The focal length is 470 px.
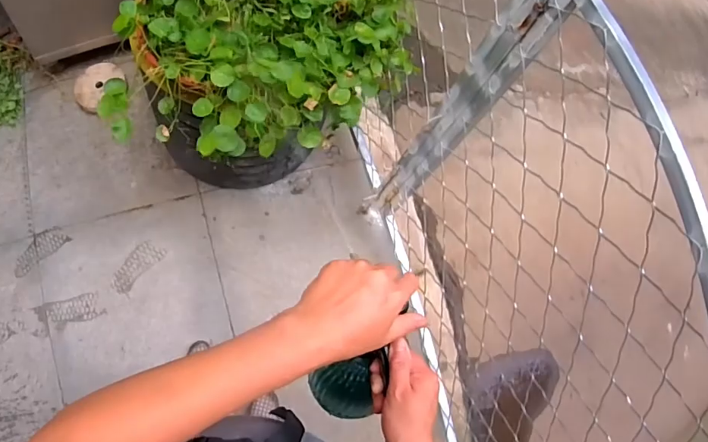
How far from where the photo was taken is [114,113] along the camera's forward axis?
815 millimetres

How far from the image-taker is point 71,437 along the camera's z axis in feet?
0.883

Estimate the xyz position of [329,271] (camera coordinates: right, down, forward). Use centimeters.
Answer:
(-2.2, 4.4, 40.8)

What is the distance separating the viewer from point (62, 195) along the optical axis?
4.413 ft

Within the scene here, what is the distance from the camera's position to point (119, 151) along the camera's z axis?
4.768 ft

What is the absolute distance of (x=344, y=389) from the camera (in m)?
0.543

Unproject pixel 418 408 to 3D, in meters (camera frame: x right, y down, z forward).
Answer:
(0.070, 0.182, 0.433)

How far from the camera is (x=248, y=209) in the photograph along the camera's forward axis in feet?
4.991

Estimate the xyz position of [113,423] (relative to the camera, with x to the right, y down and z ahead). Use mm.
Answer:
(-173, 153, 289)

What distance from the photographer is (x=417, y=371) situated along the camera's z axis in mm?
459

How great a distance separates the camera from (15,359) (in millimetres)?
1174

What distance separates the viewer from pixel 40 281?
4.190 ft
